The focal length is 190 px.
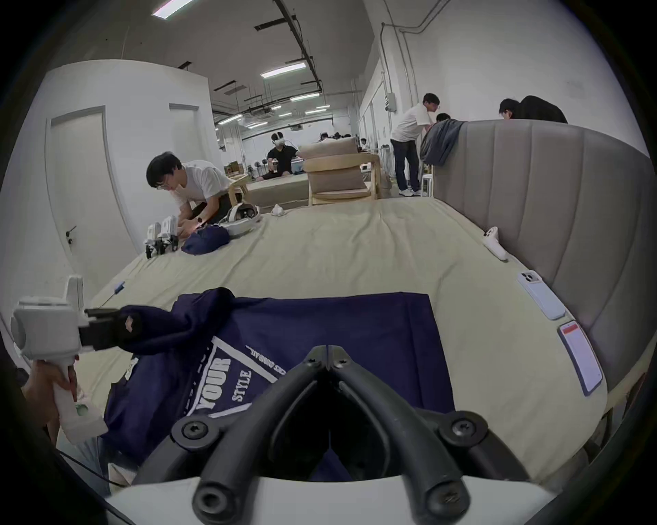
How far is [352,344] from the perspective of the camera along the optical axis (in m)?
0.276

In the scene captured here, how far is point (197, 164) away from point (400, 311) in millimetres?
1397

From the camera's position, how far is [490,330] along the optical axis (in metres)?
0.244

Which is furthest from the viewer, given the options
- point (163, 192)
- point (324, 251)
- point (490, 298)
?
point (163, 192)

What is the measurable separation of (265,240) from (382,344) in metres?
0.556

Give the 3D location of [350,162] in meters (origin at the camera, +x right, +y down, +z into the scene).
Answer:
(0.140, -0.639, 1.130)

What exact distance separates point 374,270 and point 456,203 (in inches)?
22.23

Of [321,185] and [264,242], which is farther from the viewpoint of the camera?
[321,185]

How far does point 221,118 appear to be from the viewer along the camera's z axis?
6021 millimetres

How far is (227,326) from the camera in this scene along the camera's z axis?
1.109ft

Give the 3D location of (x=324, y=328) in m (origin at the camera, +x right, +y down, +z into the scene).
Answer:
(-0.007, 0.108, 0.309)

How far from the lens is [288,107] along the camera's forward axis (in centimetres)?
589.5

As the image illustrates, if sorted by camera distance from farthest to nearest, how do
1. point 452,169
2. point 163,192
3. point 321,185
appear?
point 163,192
point 321,185
point 452,169

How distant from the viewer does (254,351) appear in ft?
0.946

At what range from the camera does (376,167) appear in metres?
1.330

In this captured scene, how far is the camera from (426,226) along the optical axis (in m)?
0.599

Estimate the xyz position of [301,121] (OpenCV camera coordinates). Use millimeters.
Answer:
(-1070, -5556, 6282)

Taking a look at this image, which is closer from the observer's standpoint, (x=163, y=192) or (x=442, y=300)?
(x=442, y=300)

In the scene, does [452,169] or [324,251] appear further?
[452,169]

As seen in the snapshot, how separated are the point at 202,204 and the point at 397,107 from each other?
142.22 inches

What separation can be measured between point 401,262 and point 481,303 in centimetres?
20.8

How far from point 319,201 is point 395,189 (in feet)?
6.659

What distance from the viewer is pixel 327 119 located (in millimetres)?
6228
